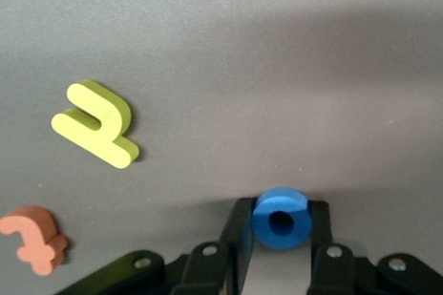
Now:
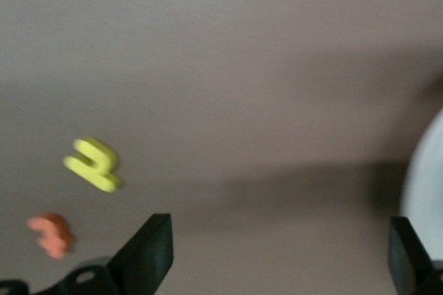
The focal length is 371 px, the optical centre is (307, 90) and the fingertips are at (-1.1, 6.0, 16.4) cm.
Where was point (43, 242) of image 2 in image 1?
[21, 252]
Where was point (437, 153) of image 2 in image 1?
out of view
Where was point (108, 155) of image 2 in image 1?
[118, 107]
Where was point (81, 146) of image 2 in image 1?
[78, 95]
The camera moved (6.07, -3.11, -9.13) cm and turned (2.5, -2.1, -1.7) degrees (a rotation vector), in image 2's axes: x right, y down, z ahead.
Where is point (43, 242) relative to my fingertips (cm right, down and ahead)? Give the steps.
Match in image 1: (21, 252)
Lens distortion: small, but the shift is too small to rely on once the turn is undone
Depth by eye ≈ 25.2 cm
Right of the camera ≈ -18.2 cm
Down from the camera ≈ 10.5 cm
From the fingertips = (right, down, depth) − fingertips = (-18.2, 10.5, 25.2) − (-1.1, 6.0, 16.4) = (-17.1, 4.5, 8.8) cm
Is that point where the fingertips would close? no
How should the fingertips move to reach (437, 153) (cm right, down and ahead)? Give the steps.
Match in image 1: out of view, so can't triangulate
Depth by eye ≈ 21.0 cm
Right of the camera = (x − centre x) × depth / focal length = (437 − 307) × 21.0 / 371 = 7.4 cm
Down from the camera = (y − centre y) × depth / focal length = (153 − 90) × 21.0 / 371 = 3.6 cm
From the fingertips = (right, down, depth) − fingertips = (7.4, 3.6, 21.0) − (-1.1, 6.0, 16.4) = (8.5, -2.4, 4.6) cm
Is that point where the fingertips would close? no
